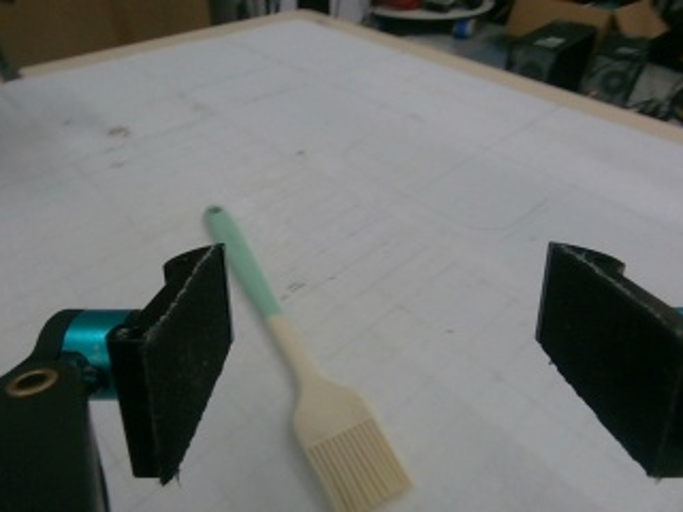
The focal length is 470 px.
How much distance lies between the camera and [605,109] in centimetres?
43.9

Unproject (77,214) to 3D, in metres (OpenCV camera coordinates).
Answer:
(-0.170, -0.027, 0.296)

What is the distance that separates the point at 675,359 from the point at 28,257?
303 mm

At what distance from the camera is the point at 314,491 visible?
17.2 centimetres

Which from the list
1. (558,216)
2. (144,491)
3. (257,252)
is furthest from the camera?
(558,216)

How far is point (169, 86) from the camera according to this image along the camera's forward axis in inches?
18.05

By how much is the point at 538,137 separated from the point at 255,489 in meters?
0.349

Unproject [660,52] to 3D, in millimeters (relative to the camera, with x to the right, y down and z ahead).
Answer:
(1675, -1072, 2430)

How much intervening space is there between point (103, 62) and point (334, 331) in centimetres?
45.5

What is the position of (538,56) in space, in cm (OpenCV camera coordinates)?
(65.1, -66.0, 152.8)

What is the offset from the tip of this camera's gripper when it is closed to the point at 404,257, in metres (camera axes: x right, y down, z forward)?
(0.029, -0.006, 0.159)

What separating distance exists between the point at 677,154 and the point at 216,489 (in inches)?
16.30

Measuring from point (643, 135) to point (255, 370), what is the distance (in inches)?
15.23

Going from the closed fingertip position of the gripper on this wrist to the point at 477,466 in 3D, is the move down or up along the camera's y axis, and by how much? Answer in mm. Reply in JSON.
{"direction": "down", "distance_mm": 76}

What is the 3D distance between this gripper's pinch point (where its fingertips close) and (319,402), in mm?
105

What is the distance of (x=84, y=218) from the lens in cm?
29.3

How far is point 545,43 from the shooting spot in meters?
1.539

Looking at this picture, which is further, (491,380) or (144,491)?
(491,380)

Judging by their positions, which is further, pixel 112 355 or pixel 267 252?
pixel 267 252

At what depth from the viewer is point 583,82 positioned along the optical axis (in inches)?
65.02

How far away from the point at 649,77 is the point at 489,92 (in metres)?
2.448

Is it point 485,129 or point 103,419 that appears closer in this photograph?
point 103,419

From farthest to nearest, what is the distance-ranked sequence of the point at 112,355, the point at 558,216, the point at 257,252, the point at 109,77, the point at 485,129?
the point at 109,77 > the point at 485,129 > the point at 558,216 > the point at 257,252 > the point at 112,355

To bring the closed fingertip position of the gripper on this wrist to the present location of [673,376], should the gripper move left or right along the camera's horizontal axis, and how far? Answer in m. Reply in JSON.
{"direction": "right", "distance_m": 0.039}

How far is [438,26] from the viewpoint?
2.783 m

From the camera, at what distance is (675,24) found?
2341 millimetres

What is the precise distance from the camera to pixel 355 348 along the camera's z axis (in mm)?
222
